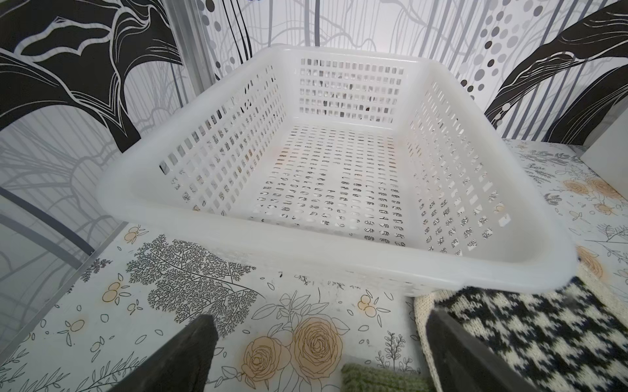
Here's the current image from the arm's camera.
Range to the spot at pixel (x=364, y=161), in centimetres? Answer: Approx. 31.7 centimetres.
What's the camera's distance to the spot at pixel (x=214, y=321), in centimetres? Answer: Approx. 17.2 centimetres.
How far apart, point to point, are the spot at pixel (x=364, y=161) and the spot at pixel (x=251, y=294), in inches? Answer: Approx. 8.6 inches.
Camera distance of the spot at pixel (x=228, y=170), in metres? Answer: Approx. 0.239 metres.
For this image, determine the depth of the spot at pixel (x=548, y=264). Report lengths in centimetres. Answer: Approx. 10.6 centimetres.
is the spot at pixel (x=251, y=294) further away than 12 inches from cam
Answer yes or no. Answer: No.
